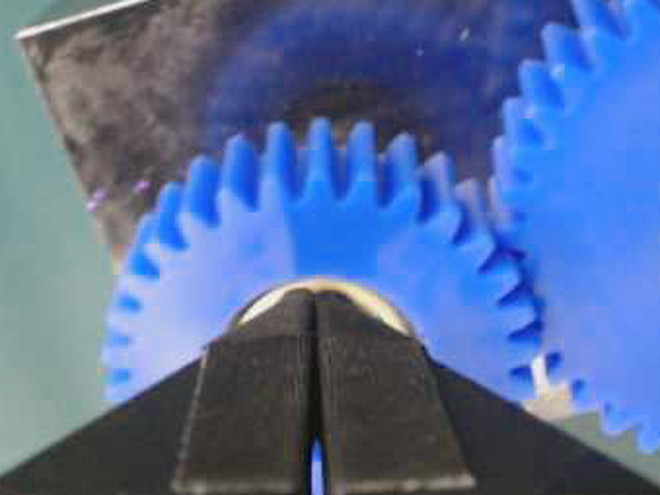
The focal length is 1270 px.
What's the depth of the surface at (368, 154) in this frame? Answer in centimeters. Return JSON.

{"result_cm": 18.4}

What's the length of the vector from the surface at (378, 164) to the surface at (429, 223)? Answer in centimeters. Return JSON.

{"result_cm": 1.3}

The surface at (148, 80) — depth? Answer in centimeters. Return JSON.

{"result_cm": 22.3}

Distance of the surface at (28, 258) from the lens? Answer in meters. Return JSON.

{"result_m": 0.270}

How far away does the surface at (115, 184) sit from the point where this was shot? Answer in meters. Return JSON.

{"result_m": 0.232}

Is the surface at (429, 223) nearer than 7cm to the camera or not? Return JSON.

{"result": false}

